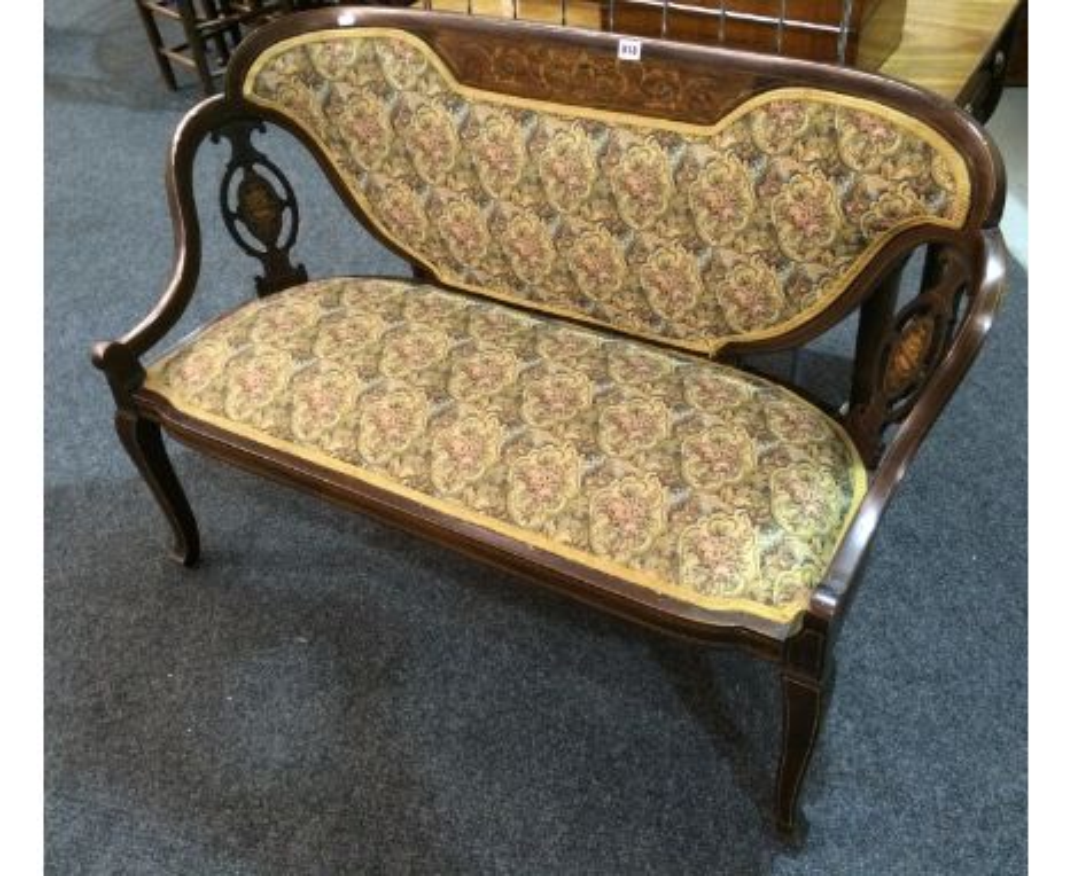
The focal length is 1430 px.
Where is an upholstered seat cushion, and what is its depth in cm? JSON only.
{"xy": [538, 436], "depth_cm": 202.8}
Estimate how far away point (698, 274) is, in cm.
210.0
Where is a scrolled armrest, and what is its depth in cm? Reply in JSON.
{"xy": [916, 407], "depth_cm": 180.0}
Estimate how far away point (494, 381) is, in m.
2.130
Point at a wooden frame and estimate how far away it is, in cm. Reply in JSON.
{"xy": [698, 92], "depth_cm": 198.5}
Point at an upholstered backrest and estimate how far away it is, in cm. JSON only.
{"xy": [616, 186], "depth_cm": 209.8}
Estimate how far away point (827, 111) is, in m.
1.906
